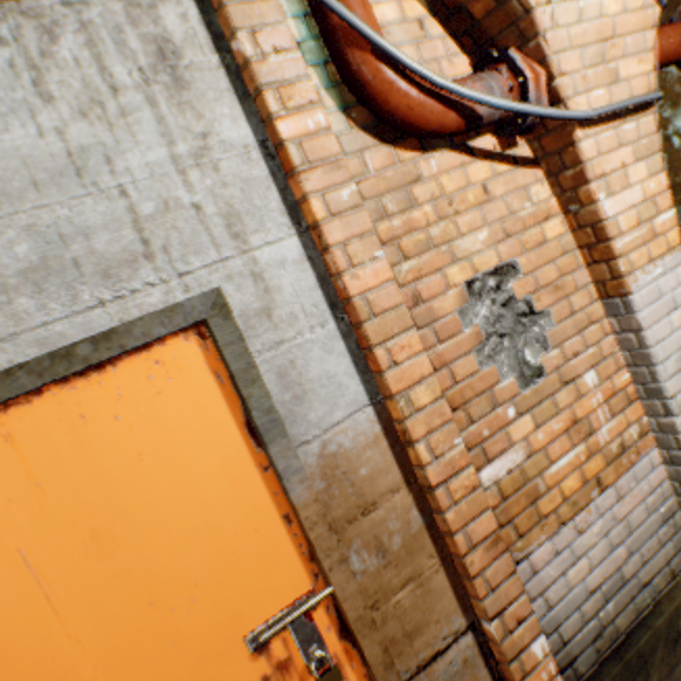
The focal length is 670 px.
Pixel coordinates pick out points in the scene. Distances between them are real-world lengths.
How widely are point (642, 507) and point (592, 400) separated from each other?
622 mm

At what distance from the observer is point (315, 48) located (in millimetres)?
2579

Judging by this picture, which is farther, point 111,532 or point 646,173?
point 646,173

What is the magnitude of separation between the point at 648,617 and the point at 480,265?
74.6 inches

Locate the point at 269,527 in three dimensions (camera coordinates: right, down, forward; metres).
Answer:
(-0.22, 0.62, 2.28)

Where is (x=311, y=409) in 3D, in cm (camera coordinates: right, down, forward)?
(-8, 24, 235)

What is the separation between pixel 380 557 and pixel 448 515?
292 mm

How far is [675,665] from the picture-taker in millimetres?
2987

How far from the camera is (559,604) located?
285cm

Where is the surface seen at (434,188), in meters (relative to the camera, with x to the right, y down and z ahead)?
(0.41, -0.64, 2.76)

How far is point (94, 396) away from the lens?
6.88ft

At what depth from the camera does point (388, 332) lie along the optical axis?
95.1 inches

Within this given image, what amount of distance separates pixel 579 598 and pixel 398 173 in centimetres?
205

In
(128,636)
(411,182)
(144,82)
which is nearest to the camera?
(128,636)

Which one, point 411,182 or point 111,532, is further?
point 411,182

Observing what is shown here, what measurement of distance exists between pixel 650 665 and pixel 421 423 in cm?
173

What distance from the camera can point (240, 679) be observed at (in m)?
2.20

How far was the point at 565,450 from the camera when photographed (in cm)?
295

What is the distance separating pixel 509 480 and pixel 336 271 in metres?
1.20

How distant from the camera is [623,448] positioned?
10.2 ft

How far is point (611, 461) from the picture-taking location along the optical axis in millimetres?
3066

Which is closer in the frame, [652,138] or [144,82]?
[144,82]

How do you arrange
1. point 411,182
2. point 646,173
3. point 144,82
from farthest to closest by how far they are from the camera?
point 646,173, point 411,182, point 144,82
